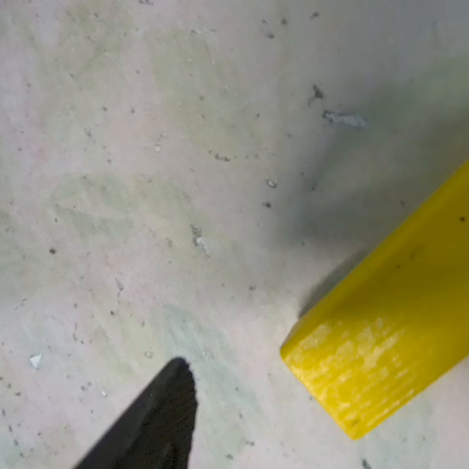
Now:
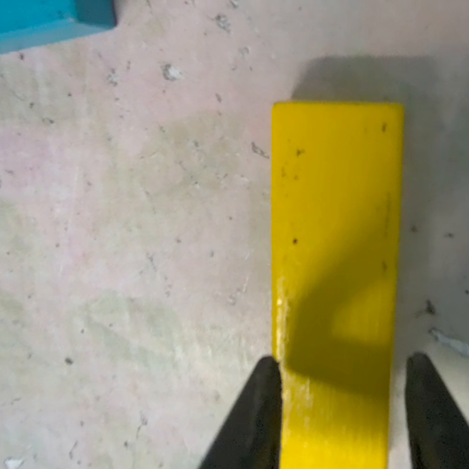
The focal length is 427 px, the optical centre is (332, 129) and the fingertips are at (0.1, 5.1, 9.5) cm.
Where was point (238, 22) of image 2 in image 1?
out of view
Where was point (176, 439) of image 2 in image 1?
[148, 295]
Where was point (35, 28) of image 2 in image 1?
out of view
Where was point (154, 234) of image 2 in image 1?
[86, 110]
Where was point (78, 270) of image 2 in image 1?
[39, 165]
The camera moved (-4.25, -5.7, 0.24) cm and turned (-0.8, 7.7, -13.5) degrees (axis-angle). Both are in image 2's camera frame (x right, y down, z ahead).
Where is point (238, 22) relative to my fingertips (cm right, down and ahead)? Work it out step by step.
Match in image 1: out of view, so can't triangulate
Estimated depth: about 11.4 cm
Right of the camera: about -2.5 cm
Down from the camera: about -2.7 cm
From the fingertips = (right, down, depth) - fingertips = (-2.5, -2.7, 11.4) - (0.1, 5.1, 9.5) = (-2.6, -7.8, 1.9) cm
Between the fingers? no
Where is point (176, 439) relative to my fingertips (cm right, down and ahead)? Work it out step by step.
Match in image 1: (148, 295)
Lens distortion: small
Corrected for the turn = (148, 295) rotated by (0.8, -7.7, 13.5) degrees = (40, 243)
Shift in y = 243 - 439 = -196 px
Pixels from centre = 243 - 129 = 114 px
Depth = (focal length * move down - pixels from centre * move ahead) / shift = (427 * (-5.7) - 114 * 0.24) / (-196) = (-2433.9 - 27.36) / (-196) = -2461.26 / (-196) = 12.6 cm
Right of the camera: about -4.6 cm
Down from the camera: about 8.5 cm
From the fingertips = (right, down, depth) - fingertips = (-4.6, 8.5, 12.6) - (0.1, 5.1, 9.5) = (-4.7, 3.4, 3.1) cm
Between the fingers? no
